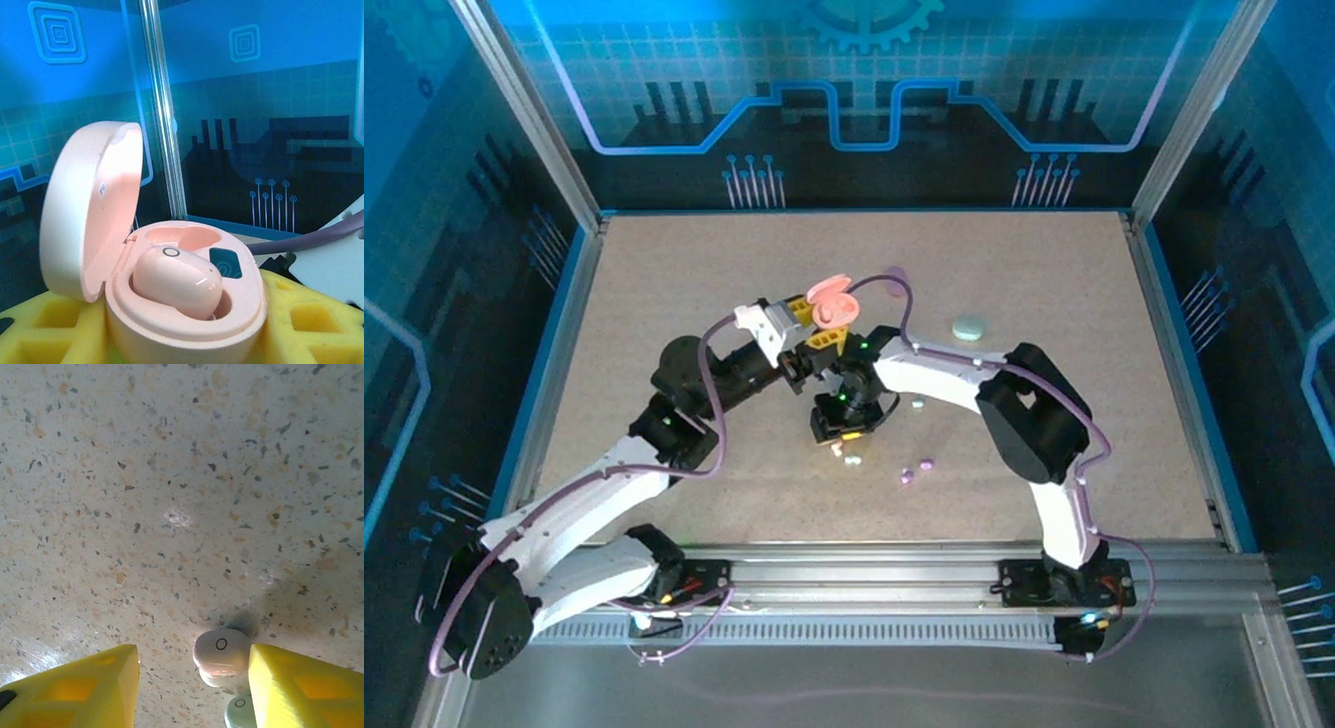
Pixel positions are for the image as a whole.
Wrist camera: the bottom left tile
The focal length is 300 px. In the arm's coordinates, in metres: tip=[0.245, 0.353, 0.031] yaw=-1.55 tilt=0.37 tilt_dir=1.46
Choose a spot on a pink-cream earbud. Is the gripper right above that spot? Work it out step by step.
Pink-cream earbud: at (221, 656)
Going straight down, the gripper lands at: (205, 635)
Offset right in the picture: about 0.007 m
Offset up in the picture: about -0.004 m
Picture right, in the arm's axes = (cos(yaw), sin(yaw)) = (cos(-1.55), sin(-1.55)) = (0.021, -1.000)
Picture up, in the arm's axes = (-sin(yaw), cos(yaw)) = (1.000, 0.021)
Move = offset right * picture right + offset up * picture up = 0.007 * (0.021, -1.000) + (-0.004) * (1.000, 0.021) = (-0.004, -0.007) m
Goal = tip + move = (0.245, 0.353) + (-0.004, -0.007) = (0.241, 0.346) m
Length of the move = sqrt((-0.004)^2 + (-0.007)^2) = 0.008 m
Lined up (within 0.02 m)? 0.008 < 0.02, so yes
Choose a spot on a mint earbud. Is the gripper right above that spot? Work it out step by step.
Mint earbud: at (239, 714)
Going straight down, the gripper lands at: (205, 635)
Offset right in the picture: about 0.014 m
Offset up in the picture: about -0.033 m
Picture right, in the arm's axes = (cos(yaw), sin(yaw)) = (cos(-1.55), sin(-1.55)) = (0.021, -1.000)
Picture up, in the arm's axes = (-sin(yaw), cos(yaw)) = (1.000, 0.021)
Move = offset right * picture right + offset up * picture up = 0.014 * (0.021, -1.000) + (-0.033) * (1.000, 0.021) = (-0.033, -0.015) m
Goal = tip + move = (0.245, 0.353) + (-0.033, -0.015) = (0.212, 0.338) m
Length of the move = sqrt((-0.033)^2 + (-0.015)^2) = 0.036 m
Lined up (within 0.02 m)? 0.036 >= 0.02, so no
